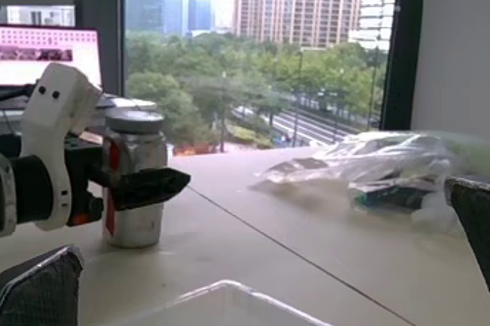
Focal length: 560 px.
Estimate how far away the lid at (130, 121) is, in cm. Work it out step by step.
Real size ~ 4.4 cm
Opposite edges: (105, 119), (161, 124)
Apparent size = sqrt((161 - 105)**2 + (124 - 119)**2) = 56 px
Distance = focal length * real size / apparent size = 560 * 4.4 / 56 = 44.0 cm
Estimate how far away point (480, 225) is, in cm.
8.9
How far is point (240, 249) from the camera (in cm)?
49.4
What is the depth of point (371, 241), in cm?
53.7
